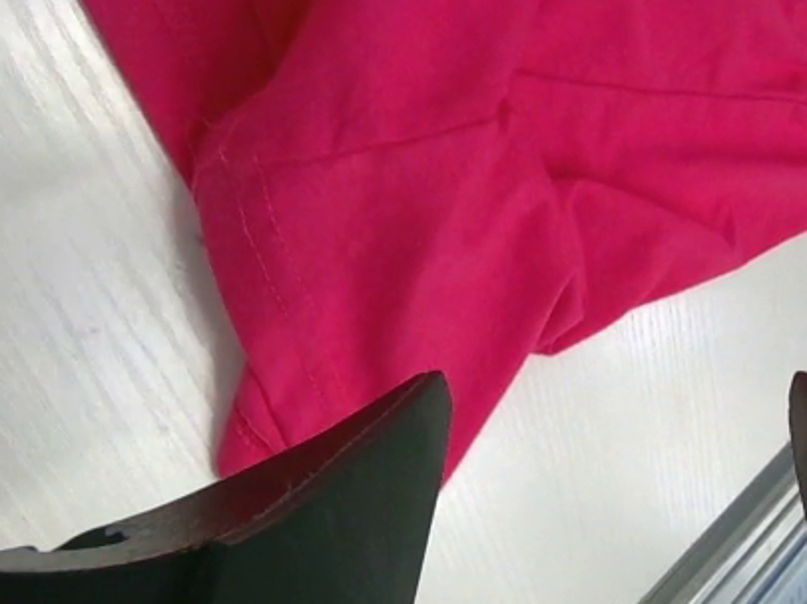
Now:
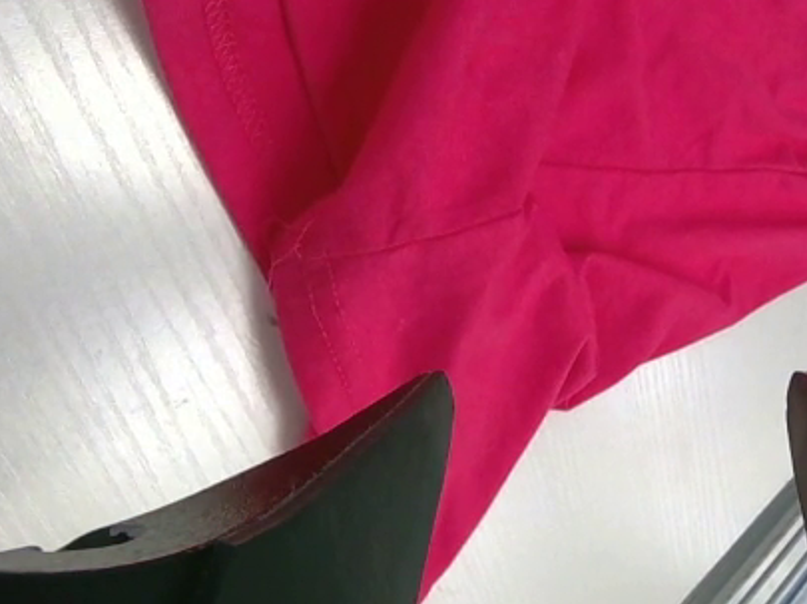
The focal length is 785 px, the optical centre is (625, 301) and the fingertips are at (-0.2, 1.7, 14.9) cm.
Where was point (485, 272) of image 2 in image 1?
[451, 189]
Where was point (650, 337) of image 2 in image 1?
[645, 278]
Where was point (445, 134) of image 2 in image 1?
[401, 21]
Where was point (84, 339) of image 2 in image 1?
out of view
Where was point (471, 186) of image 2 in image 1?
[432, 85]
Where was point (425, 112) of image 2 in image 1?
out of view
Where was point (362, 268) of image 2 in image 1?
[301, 177]
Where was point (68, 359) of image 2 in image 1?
out of view
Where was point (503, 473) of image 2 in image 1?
[478, 420]
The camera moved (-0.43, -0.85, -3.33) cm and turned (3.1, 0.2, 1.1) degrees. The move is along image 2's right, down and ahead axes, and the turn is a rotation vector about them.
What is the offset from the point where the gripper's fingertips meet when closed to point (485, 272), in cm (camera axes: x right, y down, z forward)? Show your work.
Match in image 1: (451, 189)
Lens distortion: small
Without the rotation = (451, 189) rotated by (-3.1, -0.2, -1.1) degrees = (447, 235)
Shift in x = 447 - 485 = -38 px
Pixels from centre = 447 - 625 = -178 px
Depth = (focal length * move right - pixels from centre * move ahead) / shift = (785 * (-0.43) - (-178) * (-3.33)) / (-38) = (-337.55 - 592.74) / (-38) = -930.29 / (-38) = 24.5 cm
Right of the camera = (x - centre x) * depth / focal length = (485 - 625) * 24.5 / 785 = -4.4 cm
Down from the camera = (y - centre y) * depth / focal length = (272 - 301) * 24.5 / 785 = -0.9 cm
From the fingertips = (right, down, depth) - fingertips = (-4.4, -0.9, 24.5) - (-0.2, 1.7, 14.9) = (-4.2, -2.6, 9.6) cm
Would the fingertips close on that exact spot? no
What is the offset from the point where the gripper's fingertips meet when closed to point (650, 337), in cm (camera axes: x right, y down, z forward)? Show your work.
Match in image 1: (645, 278)
Lens distortion: small
Without the rotation = (645, 278) rotated by (-3.1, -0.2, -1.1) degrees = (642, 320)
Shift in y = 320 - 337 = -17 px
Pixels from centre = 320 - 301 = 19 px
Depth = (focal length * move down - pixels from centre * move ahead) / shift = (785 * (-0.85) - 19 * (-3.33)) / (-17) = (-667.25 - (-63.27)) / (-17) = -603.98 / (-17) = 35.5 cm
Right of the camera = (x - centre x) * depth / focal length = (650 - 625) * 35.5 / 785 = 1.1 cm
Down from the camera = (y - centre y) * depth / focal length = (337 - 301) * 35.5 / 785 = 1.6 cm
From the fingertips = (right, down, depth) - fingertips = (1.1, 1.6, 35.5) - (-0.2, 1.7, 14.9) = (1.3, -0.1, 20.6) cm
Would the fingertips close on that exact spot? no
